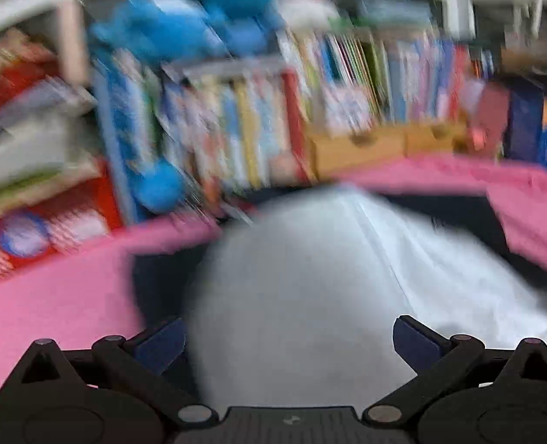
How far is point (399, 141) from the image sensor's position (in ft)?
2.198

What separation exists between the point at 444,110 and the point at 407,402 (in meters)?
0.865

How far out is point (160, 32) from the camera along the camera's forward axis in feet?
1.413

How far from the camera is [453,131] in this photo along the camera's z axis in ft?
2.336

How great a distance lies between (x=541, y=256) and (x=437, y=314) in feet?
0.769

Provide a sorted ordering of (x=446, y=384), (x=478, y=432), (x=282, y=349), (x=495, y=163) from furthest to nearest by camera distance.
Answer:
(x=495, y=163), (x=282, y=349), (x=446, y=384), (x=478, y=432)

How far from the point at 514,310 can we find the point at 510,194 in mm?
366

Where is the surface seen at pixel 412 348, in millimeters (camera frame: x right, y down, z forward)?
(53, 48, 110)

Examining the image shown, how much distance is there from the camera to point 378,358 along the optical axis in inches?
8.99

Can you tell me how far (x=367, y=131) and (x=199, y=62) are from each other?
361 mm

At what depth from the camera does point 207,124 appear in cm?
54.8

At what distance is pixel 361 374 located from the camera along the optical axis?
0.217 m

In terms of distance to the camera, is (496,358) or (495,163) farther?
(495,163)

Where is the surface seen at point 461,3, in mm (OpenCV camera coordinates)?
(602, -739, 749)

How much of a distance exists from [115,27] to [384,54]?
1.823ft

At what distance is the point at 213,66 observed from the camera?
0.507 m

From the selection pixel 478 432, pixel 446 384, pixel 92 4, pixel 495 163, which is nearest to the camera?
pixel 478 432

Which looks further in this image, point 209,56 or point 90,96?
point 209,56

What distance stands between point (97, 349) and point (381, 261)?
0.268 meters

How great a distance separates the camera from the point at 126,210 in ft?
1.632

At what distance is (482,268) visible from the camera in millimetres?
292

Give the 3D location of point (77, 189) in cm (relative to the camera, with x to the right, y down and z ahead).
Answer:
(-30.8, -5.4, 44.1)

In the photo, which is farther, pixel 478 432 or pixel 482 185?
pixel 482 185
